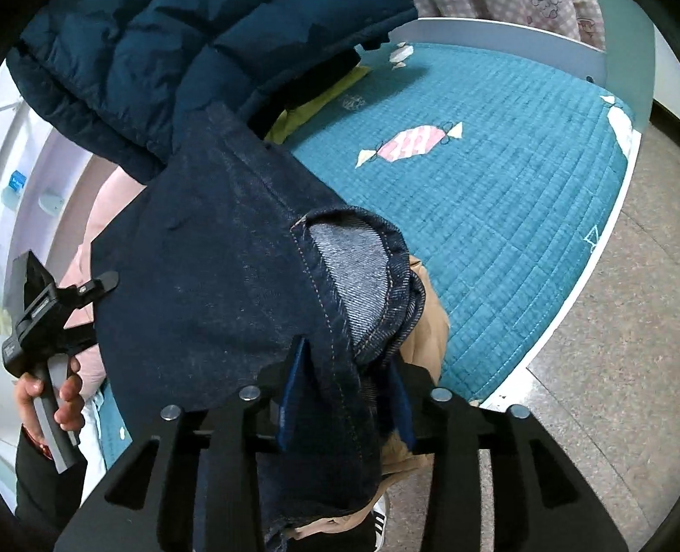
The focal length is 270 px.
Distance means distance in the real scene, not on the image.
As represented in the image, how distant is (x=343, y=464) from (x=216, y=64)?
0.49 m

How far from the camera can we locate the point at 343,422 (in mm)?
105

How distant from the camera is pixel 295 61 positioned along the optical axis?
0.34 m

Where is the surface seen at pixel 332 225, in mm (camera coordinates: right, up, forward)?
(-4, 26, 139)

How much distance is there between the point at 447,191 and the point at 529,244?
0.389ft

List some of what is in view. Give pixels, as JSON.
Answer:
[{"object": "tan garment", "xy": [428, 333]}]

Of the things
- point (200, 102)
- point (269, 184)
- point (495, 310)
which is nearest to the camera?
point (269, 184)

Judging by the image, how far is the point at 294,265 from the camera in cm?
13.4

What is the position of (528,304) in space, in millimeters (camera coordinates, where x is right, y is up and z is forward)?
(176, -27, 205)

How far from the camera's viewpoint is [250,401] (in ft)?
0.23

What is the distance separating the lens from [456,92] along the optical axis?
1.166 ft

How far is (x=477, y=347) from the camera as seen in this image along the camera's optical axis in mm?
217

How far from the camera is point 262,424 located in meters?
0.07

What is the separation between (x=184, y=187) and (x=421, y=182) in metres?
0.27

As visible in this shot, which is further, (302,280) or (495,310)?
(495,310)

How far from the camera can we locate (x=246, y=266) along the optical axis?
14.8 centimetres

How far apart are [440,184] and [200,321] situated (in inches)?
11.71

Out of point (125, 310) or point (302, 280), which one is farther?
point (125, 310)
